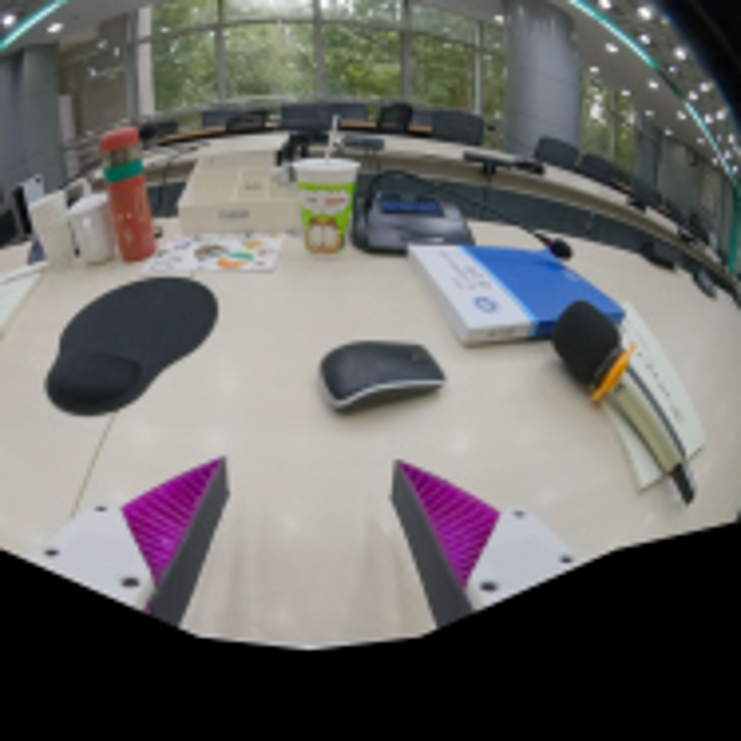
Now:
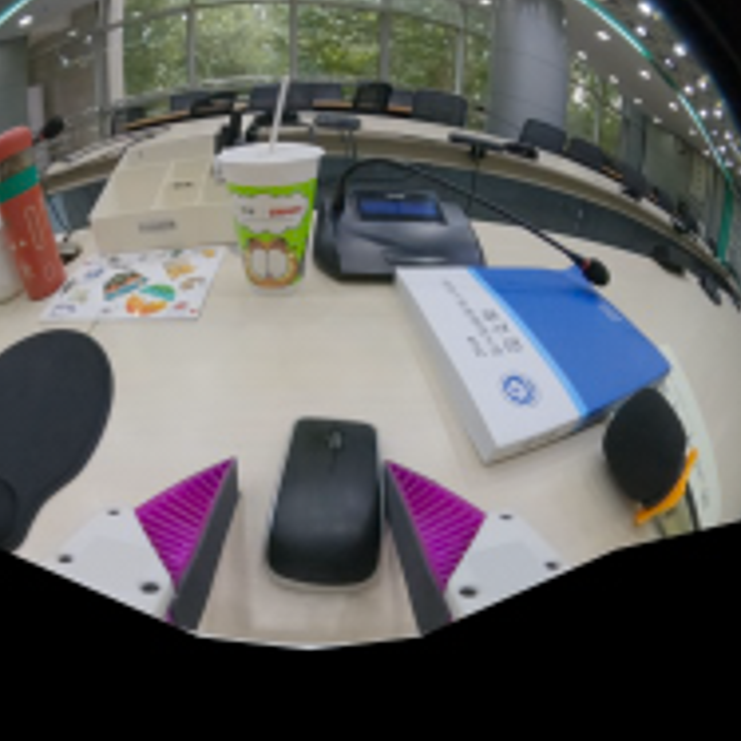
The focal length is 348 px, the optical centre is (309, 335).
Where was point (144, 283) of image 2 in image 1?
[227, 251]
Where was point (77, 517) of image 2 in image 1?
[194, 373]
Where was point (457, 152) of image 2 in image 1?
[472, 169]
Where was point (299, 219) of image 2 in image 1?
[343, 208]
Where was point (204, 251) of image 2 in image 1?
[270, 234]
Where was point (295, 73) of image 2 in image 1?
[319, 92]
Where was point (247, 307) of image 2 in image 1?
[307, 265]
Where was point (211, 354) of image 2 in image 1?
[286, 289]
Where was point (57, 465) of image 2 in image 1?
[177, 346]
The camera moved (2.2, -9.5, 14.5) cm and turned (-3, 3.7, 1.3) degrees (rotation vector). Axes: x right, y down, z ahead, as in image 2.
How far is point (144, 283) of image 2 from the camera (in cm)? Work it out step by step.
Match in image 1: (227, 251)
Lens distortion: too large to triangulate
Estimated depth: about 35.5 cm
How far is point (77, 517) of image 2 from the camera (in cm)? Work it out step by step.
Match in image 1: (194, 373)
Lens distortion: too large to triangulate
Estimated depth: about 16.0 cm
